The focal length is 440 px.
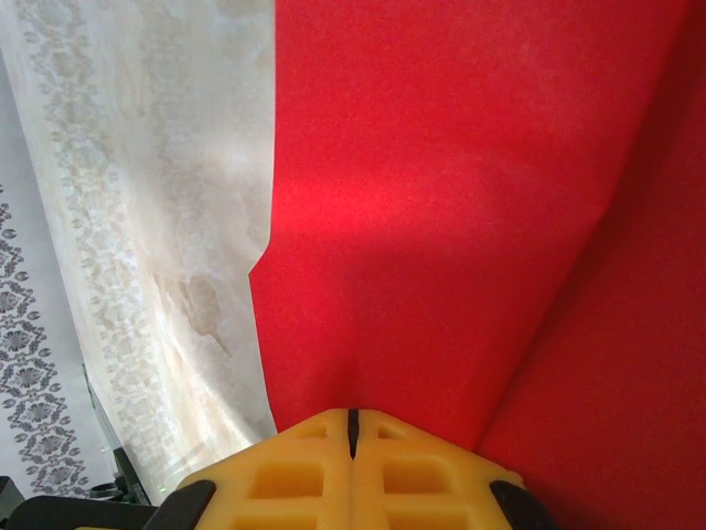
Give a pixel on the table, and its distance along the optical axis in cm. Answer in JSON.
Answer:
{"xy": [156, 188], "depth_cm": 17.1}

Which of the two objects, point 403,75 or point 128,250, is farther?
point 128,250

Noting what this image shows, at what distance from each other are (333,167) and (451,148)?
0.025 metres

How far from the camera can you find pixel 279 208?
96mm

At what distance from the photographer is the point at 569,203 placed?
0.053 metres

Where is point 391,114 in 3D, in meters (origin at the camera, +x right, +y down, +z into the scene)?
(0.006, -0.025, 0.069)

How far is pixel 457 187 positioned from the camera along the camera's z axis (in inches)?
2.49

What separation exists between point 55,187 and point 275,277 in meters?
0.414

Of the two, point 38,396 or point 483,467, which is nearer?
point 483,467

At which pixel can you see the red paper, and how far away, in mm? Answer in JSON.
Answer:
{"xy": [441, 199], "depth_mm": 65}

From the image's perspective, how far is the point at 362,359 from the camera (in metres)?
0.087

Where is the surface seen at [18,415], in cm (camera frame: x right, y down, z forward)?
(-48.3, 21.0, 61.8)

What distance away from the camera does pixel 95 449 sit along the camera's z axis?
699mm

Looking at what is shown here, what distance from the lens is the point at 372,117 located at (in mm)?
71

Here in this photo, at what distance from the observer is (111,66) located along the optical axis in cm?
17.8

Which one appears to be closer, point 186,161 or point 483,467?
point 483,467

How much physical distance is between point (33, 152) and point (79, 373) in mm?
343

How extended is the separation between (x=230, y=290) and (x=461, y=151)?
3.78 inches

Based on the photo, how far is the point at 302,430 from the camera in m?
0.080
